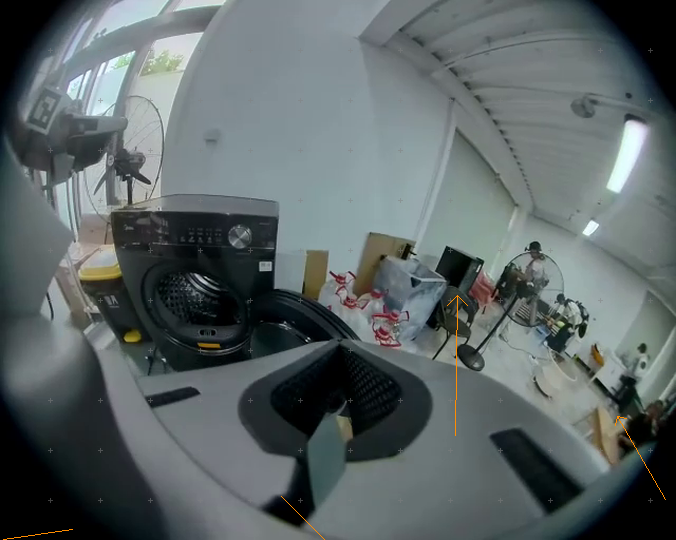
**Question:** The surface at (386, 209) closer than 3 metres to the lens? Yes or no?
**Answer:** yes

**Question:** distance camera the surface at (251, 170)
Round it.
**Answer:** 1.0 metres

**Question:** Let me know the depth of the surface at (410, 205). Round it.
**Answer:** 1.5 metres

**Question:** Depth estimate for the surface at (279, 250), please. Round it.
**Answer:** 1.3 metres

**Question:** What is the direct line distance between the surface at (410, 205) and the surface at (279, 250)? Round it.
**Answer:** 1.3 metres

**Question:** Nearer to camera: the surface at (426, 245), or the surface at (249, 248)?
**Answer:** the surface at (249, 248)

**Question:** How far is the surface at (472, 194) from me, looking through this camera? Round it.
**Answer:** 1.9 metres

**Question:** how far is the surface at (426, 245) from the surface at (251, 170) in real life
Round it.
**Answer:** 2.1 metres

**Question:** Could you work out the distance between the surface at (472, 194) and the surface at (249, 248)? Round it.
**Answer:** 2.9 metres

